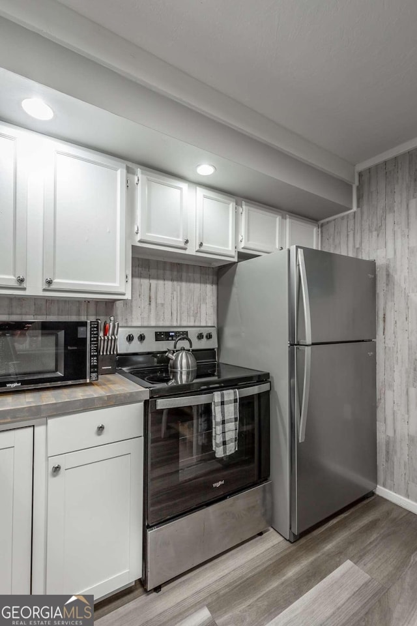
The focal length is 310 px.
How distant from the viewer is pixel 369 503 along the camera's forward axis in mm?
2229

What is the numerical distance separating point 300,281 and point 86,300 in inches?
50.7

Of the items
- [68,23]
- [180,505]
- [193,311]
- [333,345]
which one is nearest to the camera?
[68,23]

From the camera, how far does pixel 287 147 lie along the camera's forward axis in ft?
6.62

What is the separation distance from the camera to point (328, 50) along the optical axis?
145 cm

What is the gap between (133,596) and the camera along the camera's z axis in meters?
1.46

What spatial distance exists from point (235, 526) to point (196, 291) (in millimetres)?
1533

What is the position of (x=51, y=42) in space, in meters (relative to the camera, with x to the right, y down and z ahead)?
(-0.63, -1.09, 1.26)

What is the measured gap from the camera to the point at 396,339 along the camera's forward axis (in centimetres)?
223

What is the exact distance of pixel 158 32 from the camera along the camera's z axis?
137 centimetres

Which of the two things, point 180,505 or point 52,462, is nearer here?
point 52,462

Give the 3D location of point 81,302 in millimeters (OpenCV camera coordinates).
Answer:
(-783, -62, 1928)

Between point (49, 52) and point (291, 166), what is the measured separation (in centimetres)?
144

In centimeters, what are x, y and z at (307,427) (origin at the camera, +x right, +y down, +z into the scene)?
(58, 68, 185)

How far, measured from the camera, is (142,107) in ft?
4.87

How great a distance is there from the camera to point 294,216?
2.56m

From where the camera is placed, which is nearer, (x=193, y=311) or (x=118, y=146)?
(x=118, y=146)

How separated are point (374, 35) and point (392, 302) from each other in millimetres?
1554

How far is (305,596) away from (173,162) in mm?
2311

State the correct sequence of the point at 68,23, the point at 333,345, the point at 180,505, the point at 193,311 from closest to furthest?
the point at 68,23
the point at 180,505
the point at 333,345
the point at 193,311

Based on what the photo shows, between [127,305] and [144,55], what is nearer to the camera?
[144,55]

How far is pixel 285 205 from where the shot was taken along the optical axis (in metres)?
2.40

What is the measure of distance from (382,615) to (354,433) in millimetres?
938
